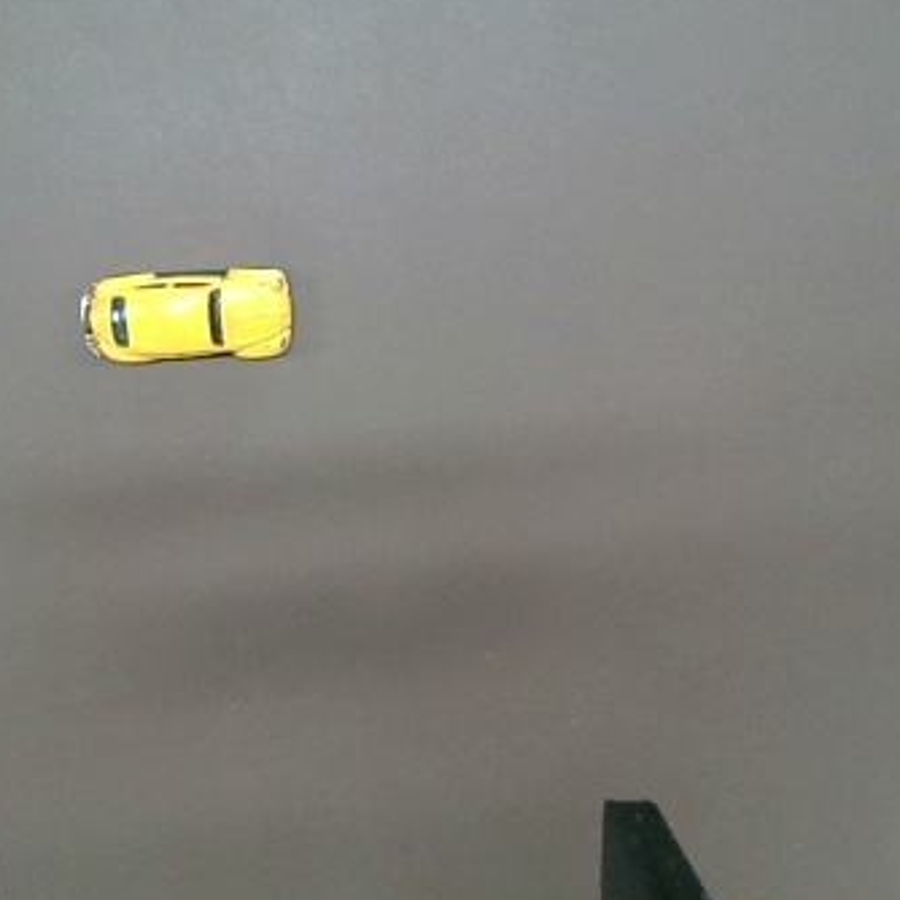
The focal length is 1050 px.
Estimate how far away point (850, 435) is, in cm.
59.6
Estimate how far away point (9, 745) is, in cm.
61.5
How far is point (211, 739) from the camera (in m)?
0.619
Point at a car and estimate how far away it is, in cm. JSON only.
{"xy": [189, 316], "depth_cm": 53.8}
